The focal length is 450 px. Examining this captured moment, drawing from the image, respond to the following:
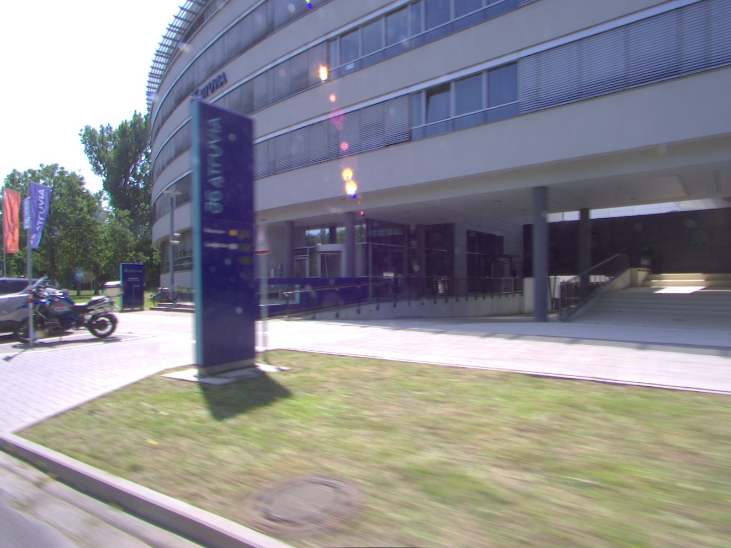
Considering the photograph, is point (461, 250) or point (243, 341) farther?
point (461, 250)

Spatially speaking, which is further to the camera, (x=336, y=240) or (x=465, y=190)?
(x=336, y=240)

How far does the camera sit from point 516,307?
2955cm

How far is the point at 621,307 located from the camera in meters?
16.9

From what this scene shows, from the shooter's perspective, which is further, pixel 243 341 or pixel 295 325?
pixel 295 325

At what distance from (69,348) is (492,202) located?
14.1 m

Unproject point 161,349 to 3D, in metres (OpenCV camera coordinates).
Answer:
(-4.19, 1.49, 9.32)

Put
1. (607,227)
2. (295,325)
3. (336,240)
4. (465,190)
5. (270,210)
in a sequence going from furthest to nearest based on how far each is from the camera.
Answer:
1. (607,227)
2. (336,240)
3. (270,210)
4. (465,190)
5. (295,325)

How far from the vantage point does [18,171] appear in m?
38.4

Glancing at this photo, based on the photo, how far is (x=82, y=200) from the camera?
1692 inches

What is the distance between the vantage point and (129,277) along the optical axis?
2078 cm

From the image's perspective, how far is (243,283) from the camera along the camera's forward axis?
6969mm

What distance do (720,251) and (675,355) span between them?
2505 cm

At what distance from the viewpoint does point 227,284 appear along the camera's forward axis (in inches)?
264

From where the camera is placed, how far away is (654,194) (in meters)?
15.7

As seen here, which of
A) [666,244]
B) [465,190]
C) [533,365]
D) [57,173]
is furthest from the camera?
[57,173]

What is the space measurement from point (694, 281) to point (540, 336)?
21145 mm

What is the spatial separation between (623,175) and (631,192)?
309cm

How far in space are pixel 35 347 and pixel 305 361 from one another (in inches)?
266

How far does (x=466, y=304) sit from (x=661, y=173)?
41.1 ft

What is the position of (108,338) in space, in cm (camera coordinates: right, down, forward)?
(-632, 152, 1121)

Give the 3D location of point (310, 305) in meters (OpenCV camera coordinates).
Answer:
(-2.09, 1.14, 17.07)

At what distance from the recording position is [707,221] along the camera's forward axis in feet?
87.8
